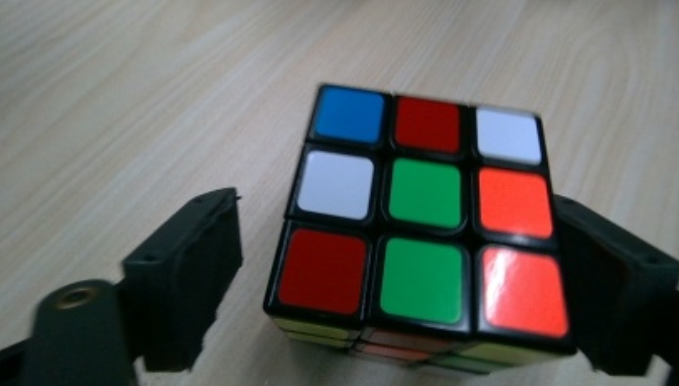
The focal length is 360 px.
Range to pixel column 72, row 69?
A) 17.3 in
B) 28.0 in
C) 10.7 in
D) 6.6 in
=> D
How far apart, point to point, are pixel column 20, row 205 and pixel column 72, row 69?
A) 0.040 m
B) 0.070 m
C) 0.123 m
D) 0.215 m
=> B
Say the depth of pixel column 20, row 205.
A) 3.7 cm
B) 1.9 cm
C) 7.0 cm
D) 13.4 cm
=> D
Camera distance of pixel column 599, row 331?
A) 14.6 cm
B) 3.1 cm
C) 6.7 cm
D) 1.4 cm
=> C
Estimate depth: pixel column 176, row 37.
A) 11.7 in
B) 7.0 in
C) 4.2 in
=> B
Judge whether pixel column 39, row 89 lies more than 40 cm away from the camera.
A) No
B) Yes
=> A
